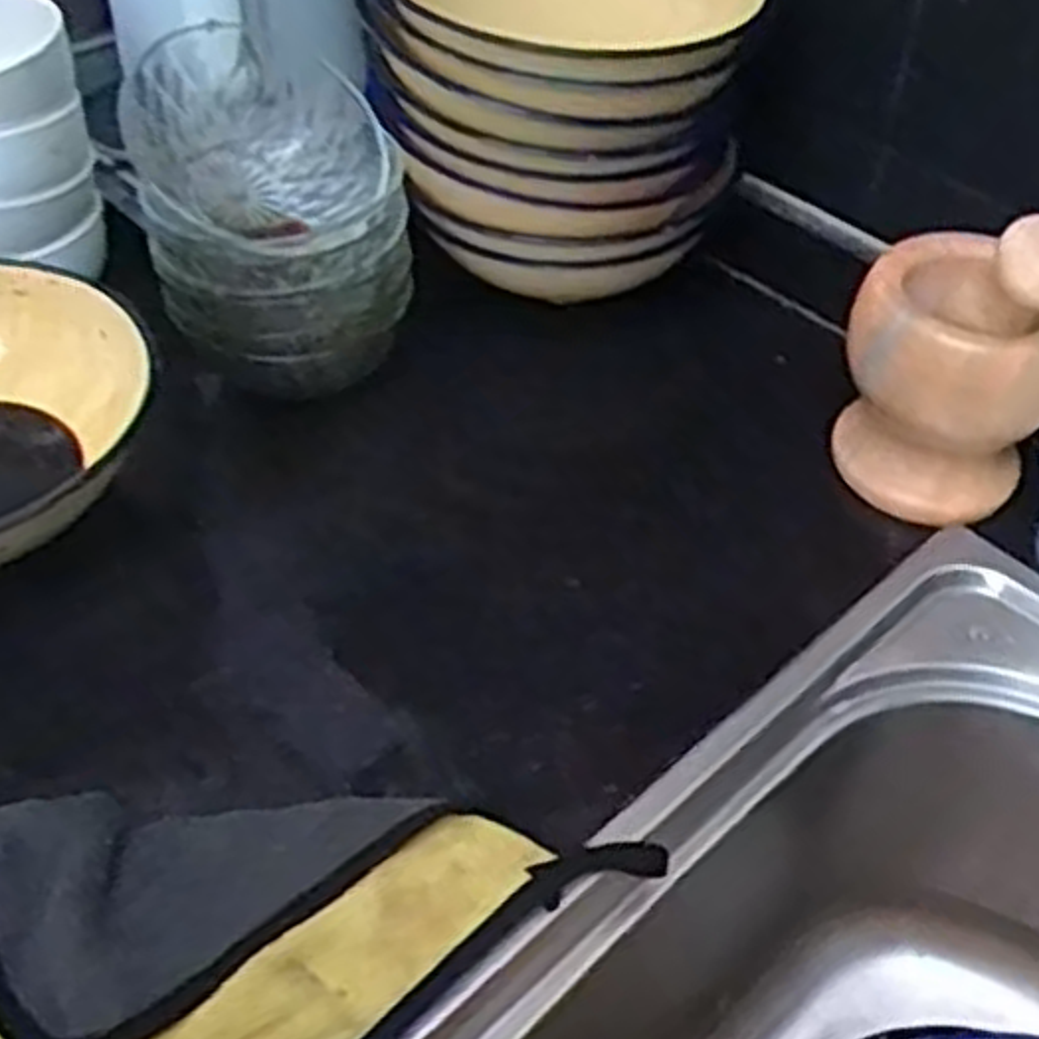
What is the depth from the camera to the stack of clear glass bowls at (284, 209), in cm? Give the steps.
Edge pixels: (239, 22), (239, 383)
True size across the line of sight: about 17.8 cm
Apparent size = 383 - 22 = 361 px
Focal length: about 1260 px
Distance = focal length * true size / apparent size = 1260 * 17.8 / 361 = 62.1 cm
